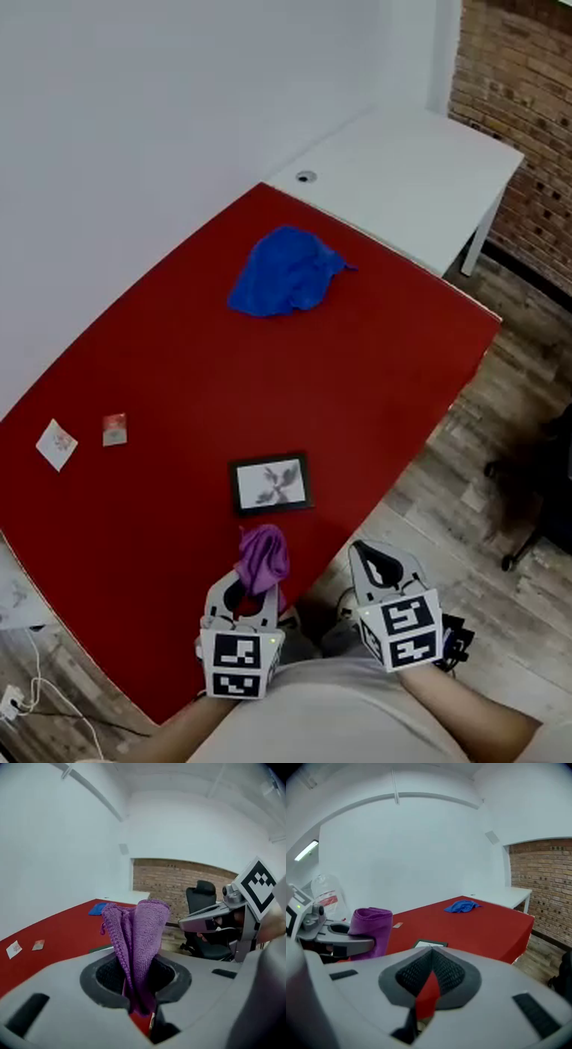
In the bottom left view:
Depth-wise, the surface at (169, 854) exceeds the surface at (81, 891) by 0.74 m.
In the comparison between the surface at (132, 850) and the surface at (95, 895), the closer to the camera is the surface at (95, 895).
Along the viewing axis, the surface at (140, 852) lies beyond the surface at (202, 896) by 0.45 m.
The surface at (190, 878) lies at roughly 1.67 m from the camera.
